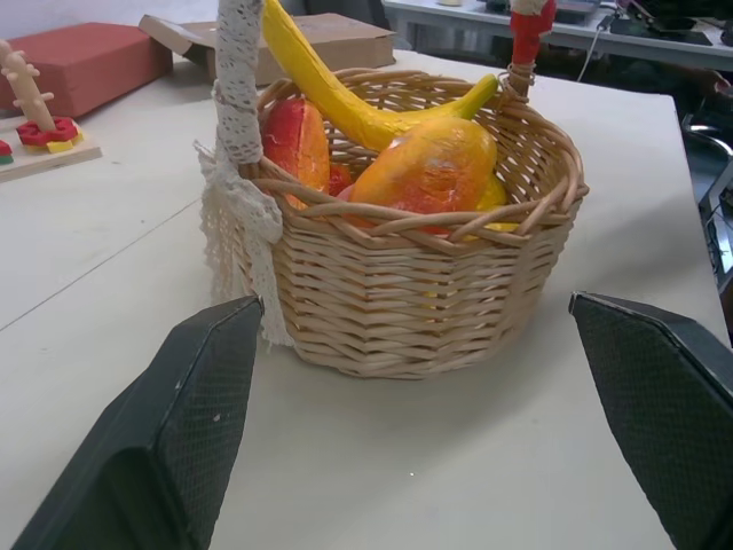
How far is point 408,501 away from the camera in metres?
0.185

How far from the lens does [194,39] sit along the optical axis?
1.727ft

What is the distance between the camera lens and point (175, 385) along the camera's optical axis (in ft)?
0.203

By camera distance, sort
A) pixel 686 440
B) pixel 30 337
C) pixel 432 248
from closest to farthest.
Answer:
pixel 686 440 → pixel 432 248 → pixel 30 337

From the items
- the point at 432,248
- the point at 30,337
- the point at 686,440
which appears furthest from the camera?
the point at 30,337

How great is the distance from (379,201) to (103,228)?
230mm

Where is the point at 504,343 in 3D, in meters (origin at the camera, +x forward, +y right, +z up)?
(0.223, 0.068, -0.033)

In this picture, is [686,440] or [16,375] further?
[16,375]

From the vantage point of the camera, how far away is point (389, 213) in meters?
0.169

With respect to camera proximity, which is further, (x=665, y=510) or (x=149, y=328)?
(x=149, y=328)

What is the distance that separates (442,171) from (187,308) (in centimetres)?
16.5

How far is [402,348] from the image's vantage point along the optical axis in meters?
0.210

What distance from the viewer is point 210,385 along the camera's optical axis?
0.070 m

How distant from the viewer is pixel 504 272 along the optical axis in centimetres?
18.9

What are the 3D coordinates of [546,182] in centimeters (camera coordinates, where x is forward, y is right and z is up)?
(24.9, 10.0, 5.2)

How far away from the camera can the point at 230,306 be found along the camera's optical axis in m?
0.087

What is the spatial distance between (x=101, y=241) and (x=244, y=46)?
206 millimetres

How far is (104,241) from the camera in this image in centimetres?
31.0

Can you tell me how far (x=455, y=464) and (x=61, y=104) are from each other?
1.619 ft

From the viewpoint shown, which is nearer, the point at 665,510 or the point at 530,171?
the point at 665,510

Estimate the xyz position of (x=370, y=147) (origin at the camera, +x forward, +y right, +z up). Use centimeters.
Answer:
(27.9, 0.3, 8.0)

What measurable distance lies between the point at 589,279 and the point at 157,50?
0.571 metres

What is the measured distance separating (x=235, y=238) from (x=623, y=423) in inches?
6.73
